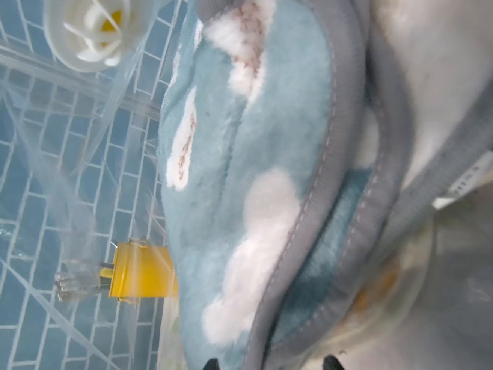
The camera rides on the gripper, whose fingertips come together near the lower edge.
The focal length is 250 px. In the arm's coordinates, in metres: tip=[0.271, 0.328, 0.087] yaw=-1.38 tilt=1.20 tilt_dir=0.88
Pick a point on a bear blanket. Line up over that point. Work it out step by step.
Bear blanket: pixel (252, 164)
Spot straight below the gripper: (385, 353)
Offset right in the image ≈ 0.012 m (measured parallel to the ground, though from here the point appears left of the landing spot)
Offset up in the image ≈ 0.070 m
Image right, in the arm's axes = (cos(yaw), sin(yaw)) = (cos(-1.38), sin(-1.38)) = (0.190, -0.982)
Image up, in the arm's axes = (-sin(yaw), cos(yaw)) = (0.982, 0.190)
Move = offset right * image right + offset up * image up = 0.012 * (0.190, -0.982) + 0.070 * (0.982, 0.190) = (0.071, 0.002) m
Goal = tip + move = (0.271, 0.328) + (0.071, 0.002) = (0.342, 0.330) m
Length of the move = sqrt(0.071^2 + 0.002^2) = 0.071 m
Lined up to begin with (within 0.02 m)? 0.071 >= 0.02, so no
